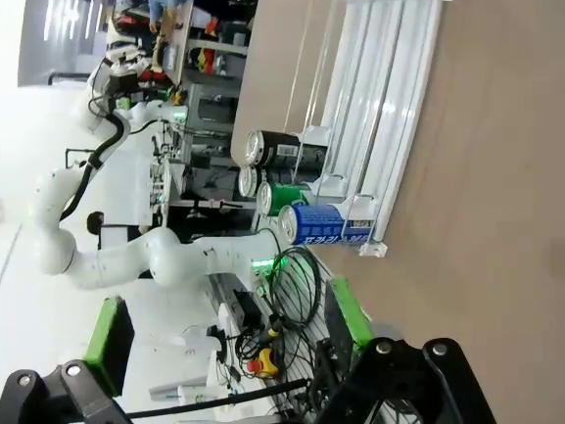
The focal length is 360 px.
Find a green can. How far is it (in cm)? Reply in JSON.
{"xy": [274, 196], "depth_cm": 50.4}
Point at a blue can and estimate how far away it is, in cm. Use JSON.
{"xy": [305, 223], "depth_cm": 43.6}
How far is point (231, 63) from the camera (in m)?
3.418
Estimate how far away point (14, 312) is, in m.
2.492
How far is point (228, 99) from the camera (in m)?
2.988
